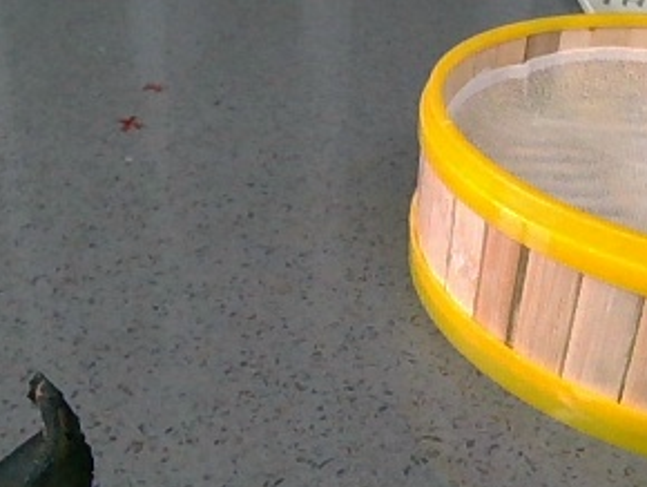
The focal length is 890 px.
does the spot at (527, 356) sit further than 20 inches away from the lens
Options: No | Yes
No
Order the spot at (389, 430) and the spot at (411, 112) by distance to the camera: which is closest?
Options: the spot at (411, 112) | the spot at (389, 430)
the spot at (389, 430)
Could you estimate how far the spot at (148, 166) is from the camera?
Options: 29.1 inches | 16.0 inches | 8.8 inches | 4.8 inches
16.0 inches
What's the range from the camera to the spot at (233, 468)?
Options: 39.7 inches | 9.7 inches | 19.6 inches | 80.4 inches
9.7 inches
